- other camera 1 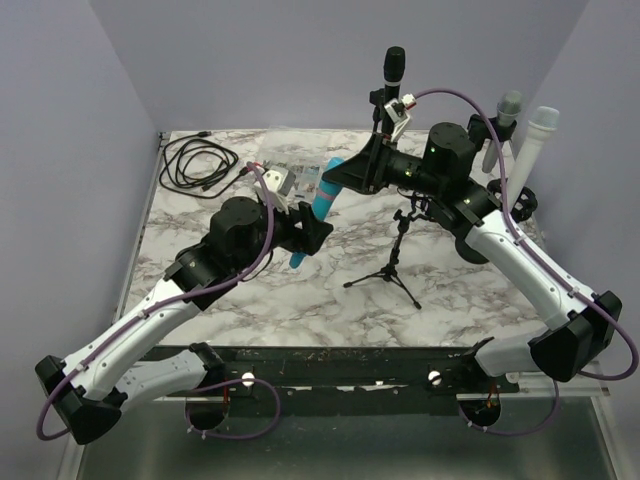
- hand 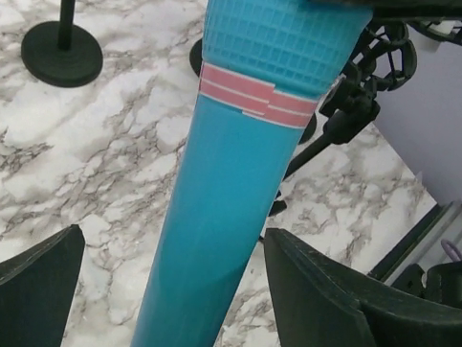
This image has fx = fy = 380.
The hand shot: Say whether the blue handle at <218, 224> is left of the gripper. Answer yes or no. No.
